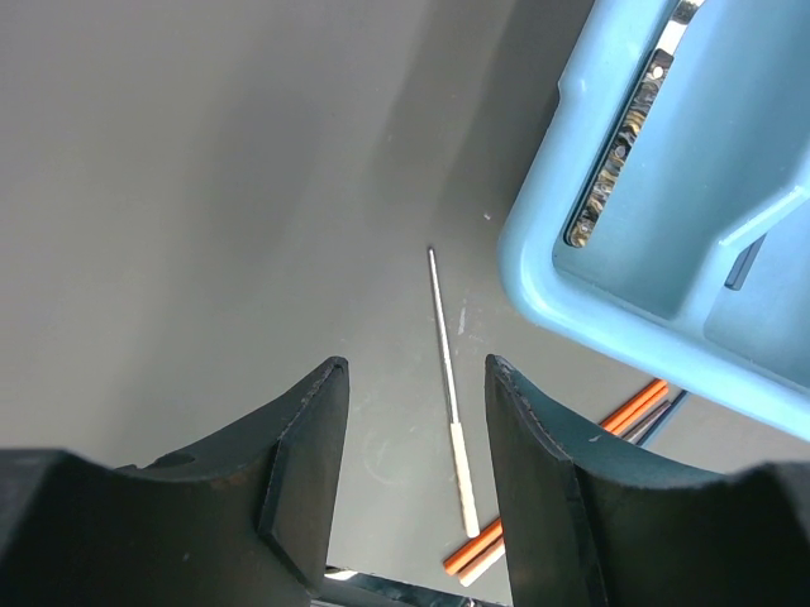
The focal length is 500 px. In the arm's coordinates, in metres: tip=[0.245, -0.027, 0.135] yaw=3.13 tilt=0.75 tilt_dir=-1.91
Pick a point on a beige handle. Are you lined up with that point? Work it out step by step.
Beige handle: at (457, 435)
Where the gripper would land, going straight down: (352, 303)
Gap right in the image ~ 0.062 m
Gap up in the image ~ -0.084 m
Image right, in the arm's axes = (cos(yaw), sin(yaw)) = (cos(3.13), sin(3.13)) = (-1.000, 0.012)
Image up, in the arm's axes = (-sin(yaw), cos(yaw)) = (-0.012, -1.000)
Move = gap right * image right + gap up * image up = 0.062 * (-1.000, 0.012) + (-0.084) * (-0.012, -1.000) = (-0.061, 0.085) m
New position = tip + move = (0.245, -0.027) + (-0.061, 0.085) = (0.184, 0.058) m
Length of the move = sqrt((-0.061)**2 + 0.085**2) = 0.105 m
Lined up (within 0.02 m)? 0.105 >= 0.02, so no
